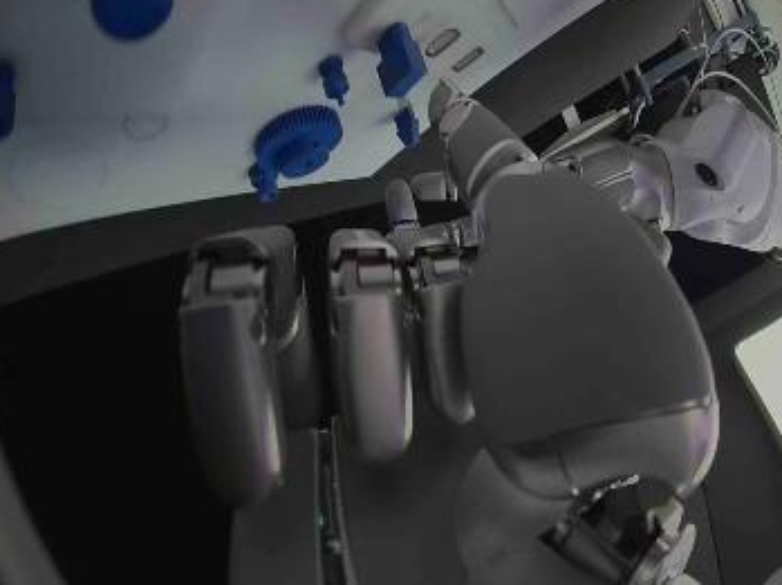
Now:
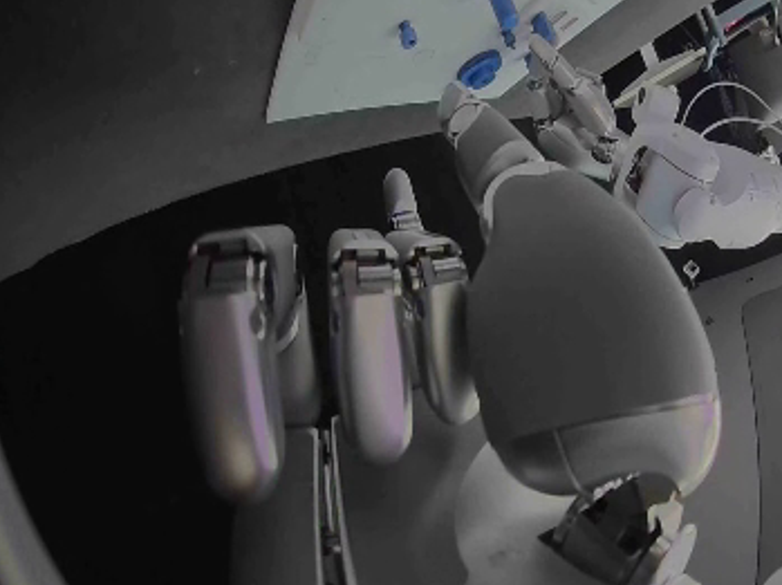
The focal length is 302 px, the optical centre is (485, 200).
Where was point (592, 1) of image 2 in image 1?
[511, 20]
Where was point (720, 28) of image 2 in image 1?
[646, 86]
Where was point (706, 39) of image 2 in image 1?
[629, 99]
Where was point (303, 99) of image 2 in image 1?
out of view
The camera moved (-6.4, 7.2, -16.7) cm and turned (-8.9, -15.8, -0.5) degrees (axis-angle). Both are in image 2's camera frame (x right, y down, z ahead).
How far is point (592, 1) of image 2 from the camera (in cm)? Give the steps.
Match in image 1: (511, 20)
Lens distortion: too large to triangulate
Estimated depth: about 33.0 cm
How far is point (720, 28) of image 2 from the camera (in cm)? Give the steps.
Match in image 1: (646, 86)
Lens distortion: too large to triangulate
Estimated depth: about 99.5 cm
